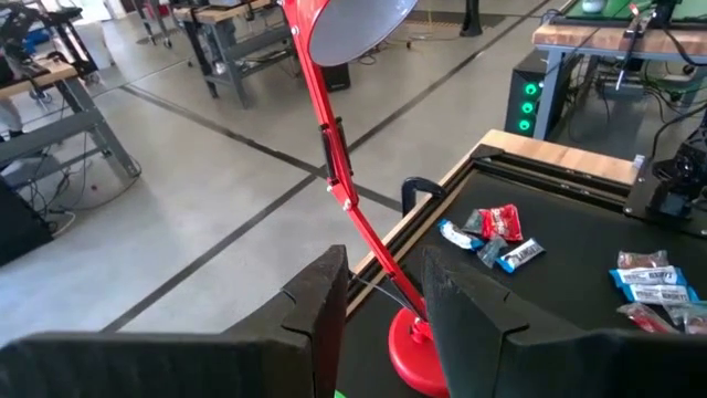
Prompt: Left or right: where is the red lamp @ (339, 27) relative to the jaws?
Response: left

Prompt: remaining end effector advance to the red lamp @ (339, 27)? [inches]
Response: ~9.4 in

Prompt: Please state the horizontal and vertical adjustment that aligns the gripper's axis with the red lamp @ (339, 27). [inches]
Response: 1.0 in to the left and 3.6 in up

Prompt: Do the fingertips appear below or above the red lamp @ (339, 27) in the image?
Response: below

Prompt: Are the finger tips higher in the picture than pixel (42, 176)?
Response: no

